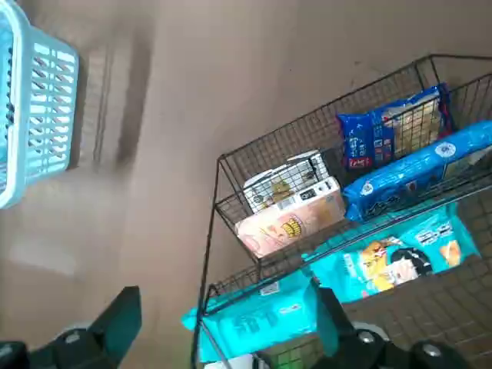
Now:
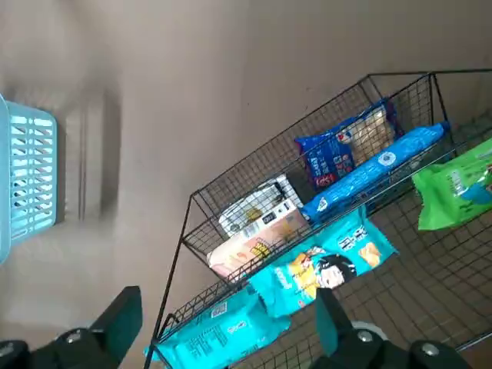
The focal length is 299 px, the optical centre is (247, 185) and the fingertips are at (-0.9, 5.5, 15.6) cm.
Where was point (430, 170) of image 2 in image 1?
out of view
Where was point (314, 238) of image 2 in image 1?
[393, 228]
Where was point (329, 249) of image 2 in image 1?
[407, 241]
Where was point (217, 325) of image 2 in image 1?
[268, 304]
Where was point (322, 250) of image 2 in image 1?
[399, 241]
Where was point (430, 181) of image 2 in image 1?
out of view
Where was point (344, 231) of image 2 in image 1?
[428, 224]
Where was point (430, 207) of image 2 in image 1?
out of view
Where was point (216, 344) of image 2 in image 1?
[264, 323]
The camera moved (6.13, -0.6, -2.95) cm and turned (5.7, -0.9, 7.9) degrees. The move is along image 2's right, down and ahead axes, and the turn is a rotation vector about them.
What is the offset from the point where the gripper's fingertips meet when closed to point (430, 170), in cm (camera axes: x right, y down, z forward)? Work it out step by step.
Match in image 1: out of view, so can't triangulate
Estimated depth: about 23.0 cm
Right of the camera: about 14.3 cm
Down from the camera: about -1.2 cm
Offset = (right, down, depth) - fingertips = (14.3, -1.2, 23.0) - (-0.9, 5.5, 15.6) = (15.2, -6.7, 7.4) cm
Is that point where the fingertips would close? no
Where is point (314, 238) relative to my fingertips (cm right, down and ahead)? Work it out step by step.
Match in image 1: (393, 228)
Lens distortion: small
Corrected for the turn = (393, 228) rotated by (-5.7, 0.9, -7.9) degrees = (408, 238)
Parallax in x = 408 - 314 = 94 px
Pixels from centre = 408 - 247 = 161 px
Depth = (focal length * move right - pixels from centre * move ahead) / parallax = (299 * 6.13 - 161 * (-2.95)) / 94 = (1832.87 - (-474.95)) / 94 = 2307.82 / 94 = 24.6 cm
Right of the camera = (x - centre x) * depth / focal length = (314 - 247) * 24.6 / 299 = 5.5 cm
Down from the camera = (y - centre y) * depth / focal length = (238 - 185) * 24.6 / 299 = 4.4 cm
Offset = (right, down, depth) - fingertips = (5.5, 4.4, 24.6) - (-0.9, 5.5, 15.6) = (6.4, -1.1, 9.0) cm
Is that point where the fingertips would close? no
